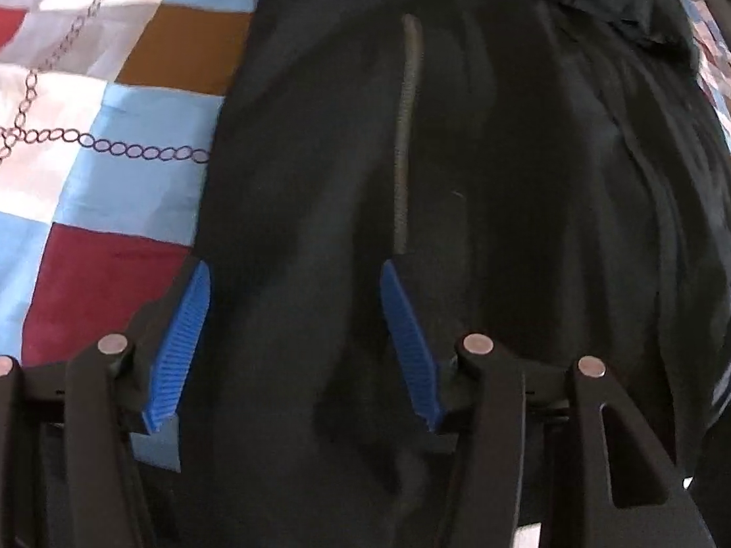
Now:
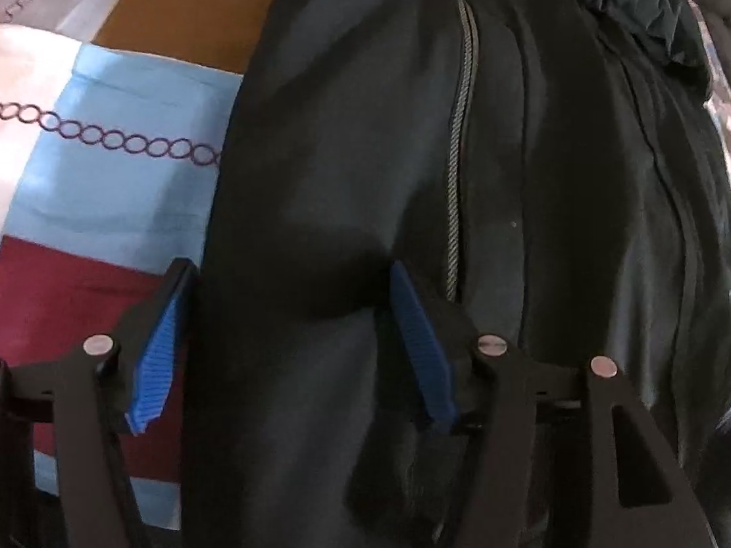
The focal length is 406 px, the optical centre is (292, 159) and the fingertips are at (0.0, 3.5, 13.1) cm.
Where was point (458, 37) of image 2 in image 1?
[401, 49]
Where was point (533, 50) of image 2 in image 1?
[478, 51]
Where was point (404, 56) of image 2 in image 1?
[350, 70]
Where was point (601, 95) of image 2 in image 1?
[548, 81]
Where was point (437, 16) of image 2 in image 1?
[383, 34]
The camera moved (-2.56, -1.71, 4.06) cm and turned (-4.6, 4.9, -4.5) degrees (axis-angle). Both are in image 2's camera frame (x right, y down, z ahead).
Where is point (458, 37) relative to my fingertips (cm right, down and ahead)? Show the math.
Match in image 1: (401, 49)
Lens distortion: too large to triangulate
Depth: about 15.7 cm
Right of the camera: about 7.1 cm
Down from the camera: about -5.2 cm
Offset = (right, down, depth) - fingertips = (7.1, -5.2, 15.7) - (0.0, 3.5, 13.1) = (7.1, -8.7, 2.6) cm
Between the fingers? no
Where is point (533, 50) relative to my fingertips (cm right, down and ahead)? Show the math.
Match in image 1: (478, 51)
Lens distortion: too large to triangulate
Depth: about 17.0 cm
Right of the camera: about 11.9 cm
Down from the camera: about -5.4 cm
Offset = (right, down, depth) - fingertips = (11.9, -5.4, 17.0) - (0.0, 3.5, 13.1) = (11.9, -8.9, 3.9) cm
Between the fingers? no
